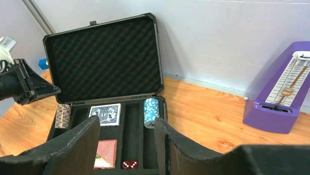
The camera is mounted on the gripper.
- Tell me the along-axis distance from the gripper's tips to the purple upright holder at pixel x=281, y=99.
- 5.6 in.
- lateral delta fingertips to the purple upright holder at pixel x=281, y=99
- 12.0 in to the right.
